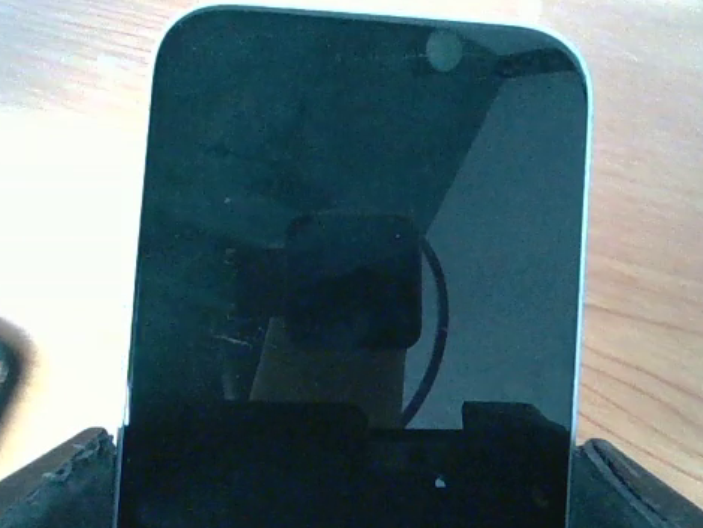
What's the range from the camera to the phone at pixel (352, 277) (centimetres)? Just the number. -> 9.2
Say the depth of point (646, 495). Give it in centimetres. Just the number. -> 7.4
How far off is the phone at pixel (352, 277) from point (407, 108) (centimetres)? Just the number. -> 2.8
Estimate the distance between the camera and point (370, 343). Give it in centimetres. Just the number. -> 9.1
Quick one: depth of point (407, 108) (centimetres)? Just the number. -> 9.4
If you stretched a string from point (646, 495) straight to point (552, 344), how long would it be (centimetres)? Just the number. -> 2.5
Point (552, 344): more than 5.1cm from the lens or not? -> yep
What is the Euclidean distance between point (370, 343) and point (483, 293) (centimetres)? Just the number. -> 1.9
